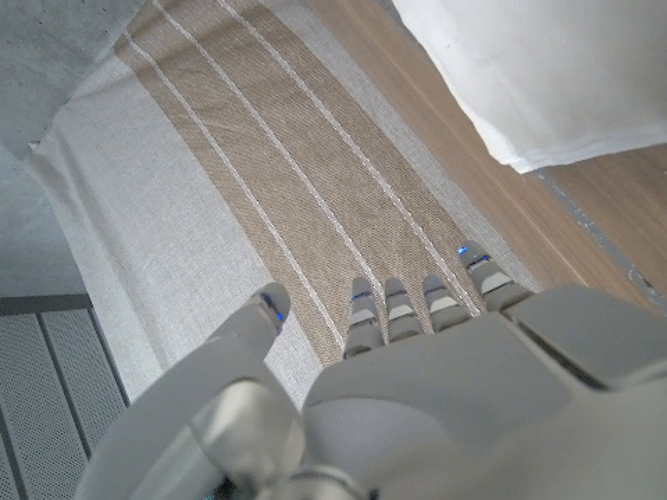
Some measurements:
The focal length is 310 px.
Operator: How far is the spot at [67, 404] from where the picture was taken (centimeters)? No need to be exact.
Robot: 125 centimeters from the camera.
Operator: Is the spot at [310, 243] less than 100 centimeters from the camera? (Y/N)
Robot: Y
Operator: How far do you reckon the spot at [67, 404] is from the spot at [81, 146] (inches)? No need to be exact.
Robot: 39 inches or so.
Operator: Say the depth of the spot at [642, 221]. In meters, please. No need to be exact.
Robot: Maybe 0.16 meters.
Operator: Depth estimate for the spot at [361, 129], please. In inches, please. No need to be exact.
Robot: 22 inches or so.
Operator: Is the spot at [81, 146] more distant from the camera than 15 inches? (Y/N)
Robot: Y
